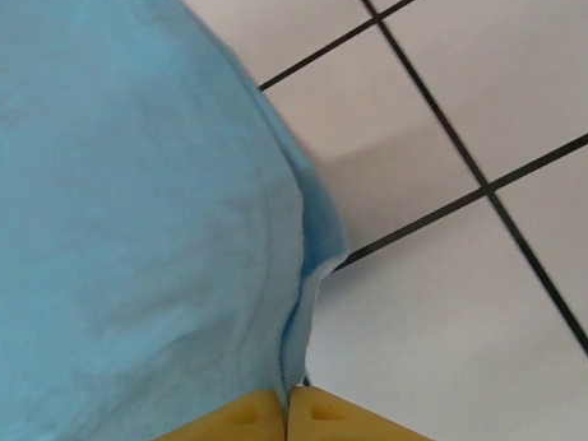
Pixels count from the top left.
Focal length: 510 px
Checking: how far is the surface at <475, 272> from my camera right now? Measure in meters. About 0.196 m
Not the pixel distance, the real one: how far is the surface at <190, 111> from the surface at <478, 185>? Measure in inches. About 5.8 in
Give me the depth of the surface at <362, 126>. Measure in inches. About 9.0 in
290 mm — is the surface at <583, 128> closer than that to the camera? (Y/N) Y
